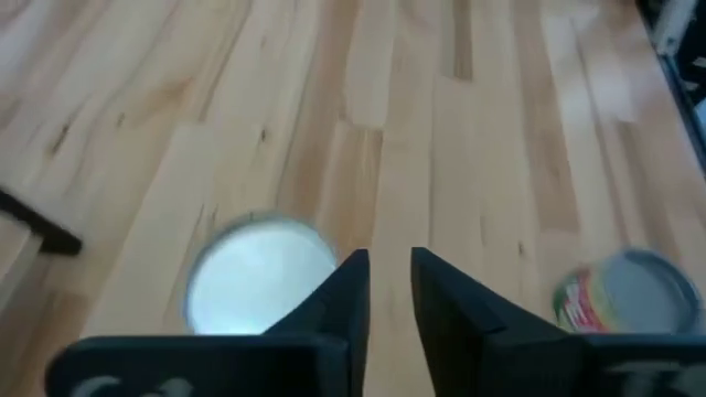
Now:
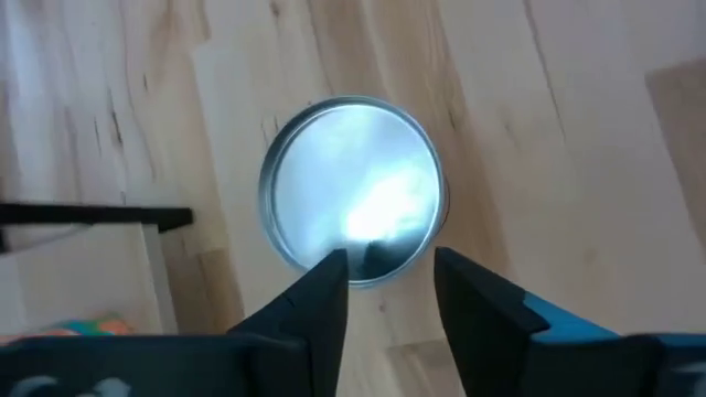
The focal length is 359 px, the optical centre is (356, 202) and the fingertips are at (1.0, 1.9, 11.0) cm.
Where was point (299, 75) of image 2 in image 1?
[256, 187]
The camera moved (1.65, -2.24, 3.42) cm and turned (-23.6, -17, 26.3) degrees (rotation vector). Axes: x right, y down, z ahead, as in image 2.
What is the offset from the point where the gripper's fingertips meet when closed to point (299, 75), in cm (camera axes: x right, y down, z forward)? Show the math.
Match in image 1: (256, 187)
Lens distortion: small
Without the rotation = (256, 187) rotated by (23.6, 17, -26.3) degrees = (328, 61)
Shift in x = 328 - 299 = 29 px
Pixels from centre = 328 - 356 = -28 px
Depth = (focal length * move right - pixels from centre * move ahead) / shift = (359 * 1.65 - (-28) * 3.42) / 29 = (592.35 - (-95.76)) / 29 = 688.11 / 29 = 23.7 cm
Right of the camera = (x - centre x) * depth / focal length = (299 - 356) * 23.7 / 359 = -3.8 cm
Down from the camera = (y - centre y) * depth / focal length = (75 - 202) * 23.7 / 359 = -8.4 cm
From the fingertips = (right, down, depth) - fingertips = (-3.8, -8.4, 23.7) - (1.0, 1.9, 11.0) = (-4.8, -10.3, 12.7) cm
Between the fingers? no
